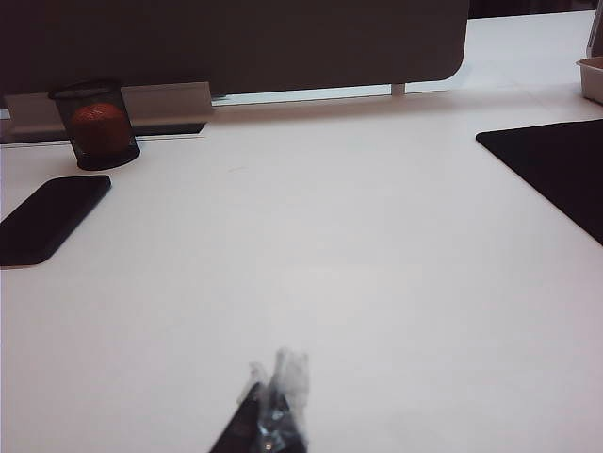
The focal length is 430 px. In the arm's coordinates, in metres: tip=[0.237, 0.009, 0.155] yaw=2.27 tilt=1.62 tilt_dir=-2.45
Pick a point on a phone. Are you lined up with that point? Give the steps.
Phone: at (34, 230)
Going straight down, the gripper lands: below the image
Gap right in the image: about -0.279 m
Gap up in the image: about 0.304 m
Image right, in the arm's axes = (cos(yaw), sin(yaw)) = (cos(2.27), sin(2.27)) = (-0.644, 0.765)
Image up, in the arm's axes = (-sin(yaw), cos(yaw)) = (-0.765, -0.644)
Move = gap right * image right + gap up * image up = -0.279 * (-0.644, 0.765) + 0.304 * (-0.765, -0.644) = (-0.053, -0.409) m
Target = tip + move = (0.237, 0.009) + (-0.053, -0.409) = (0.184, -0.400) m
Length of the move = sqrt((-0.053)^2 + (-0.409)^2) = 0.412 m
Lined up (within 0.02 m)? 0.412 >= 0.02, so no
